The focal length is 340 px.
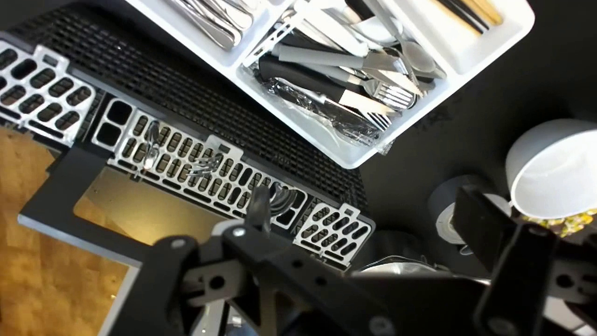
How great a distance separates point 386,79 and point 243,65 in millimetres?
180

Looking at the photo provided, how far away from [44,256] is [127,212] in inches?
68.82

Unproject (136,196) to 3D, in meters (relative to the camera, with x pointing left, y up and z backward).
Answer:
(0.280, -0.048, -0.585)

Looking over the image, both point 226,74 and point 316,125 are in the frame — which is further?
point 316,125

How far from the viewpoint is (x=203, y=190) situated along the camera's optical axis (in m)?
0.39

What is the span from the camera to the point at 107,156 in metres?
0.36

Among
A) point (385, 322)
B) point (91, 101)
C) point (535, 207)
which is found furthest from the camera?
point (535, 207)

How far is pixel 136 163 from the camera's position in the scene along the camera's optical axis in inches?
14.37

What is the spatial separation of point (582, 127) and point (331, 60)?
352 mm

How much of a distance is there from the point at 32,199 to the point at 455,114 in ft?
1.69

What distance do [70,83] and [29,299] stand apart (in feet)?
8.07

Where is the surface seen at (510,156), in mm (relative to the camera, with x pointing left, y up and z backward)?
(-322, 19, -526)

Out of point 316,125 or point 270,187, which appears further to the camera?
point 316,125

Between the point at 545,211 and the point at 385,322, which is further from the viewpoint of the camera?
the point at 545,211

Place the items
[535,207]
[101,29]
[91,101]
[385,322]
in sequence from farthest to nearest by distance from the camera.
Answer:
[535,207] > [101,29] > [91,101] > [385,322]

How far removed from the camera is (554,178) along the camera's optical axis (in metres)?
0.55

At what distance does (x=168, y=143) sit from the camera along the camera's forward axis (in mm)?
365

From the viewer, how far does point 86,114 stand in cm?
34.3

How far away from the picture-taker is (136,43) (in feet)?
1.38

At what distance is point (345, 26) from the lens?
41.0 centimetres

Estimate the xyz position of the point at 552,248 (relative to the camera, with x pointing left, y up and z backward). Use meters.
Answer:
(-0.073, -0.023, -0.099)

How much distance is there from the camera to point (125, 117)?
35.5 cm

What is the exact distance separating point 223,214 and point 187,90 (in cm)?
15.9
